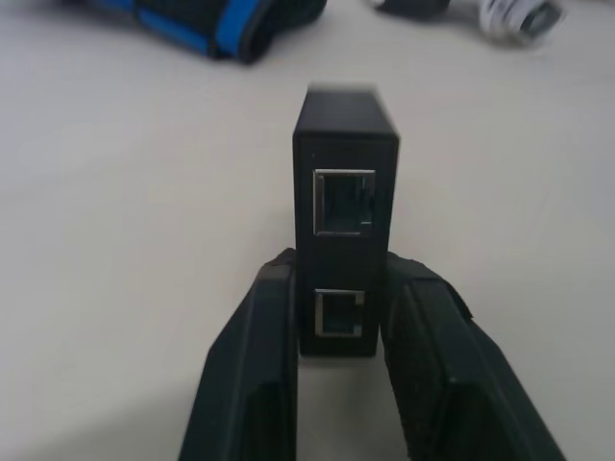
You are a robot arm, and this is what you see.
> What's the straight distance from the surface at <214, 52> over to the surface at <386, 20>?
~0.15 m
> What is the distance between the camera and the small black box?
~0.08 m
